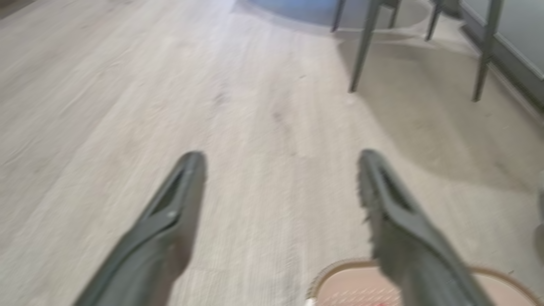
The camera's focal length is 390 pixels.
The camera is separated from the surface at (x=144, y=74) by 113.4 cm.
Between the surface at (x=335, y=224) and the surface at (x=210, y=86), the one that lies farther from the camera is the surface at (x=210, y=86).
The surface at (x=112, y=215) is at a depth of 73.2 cm.
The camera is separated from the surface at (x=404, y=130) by 98.3 cm.
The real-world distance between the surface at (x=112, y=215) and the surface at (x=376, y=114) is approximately 68.8 cm.
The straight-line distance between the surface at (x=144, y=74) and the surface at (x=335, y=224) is 73.7 cm.
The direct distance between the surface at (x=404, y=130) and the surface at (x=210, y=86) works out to 55.1 cm.
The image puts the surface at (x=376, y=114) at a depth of 103.4 cm.
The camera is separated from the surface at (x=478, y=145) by 95.3 cm.
